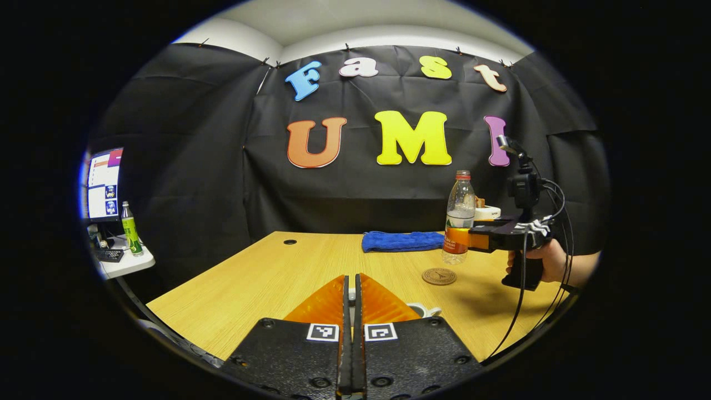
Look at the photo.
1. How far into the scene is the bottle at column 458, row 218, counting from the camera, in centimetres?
29 centimetres
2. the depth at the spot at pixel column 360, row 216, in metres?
0.77 metres
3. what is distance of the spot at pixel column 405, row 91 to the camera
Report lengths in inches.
27 inches
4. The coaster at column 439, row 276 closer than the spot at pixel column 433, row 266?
yes
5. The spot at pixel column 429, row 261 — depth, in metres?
0.46 metres
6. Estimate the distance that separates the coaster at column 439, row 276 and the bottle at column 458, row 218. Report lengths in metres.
0.19 metres
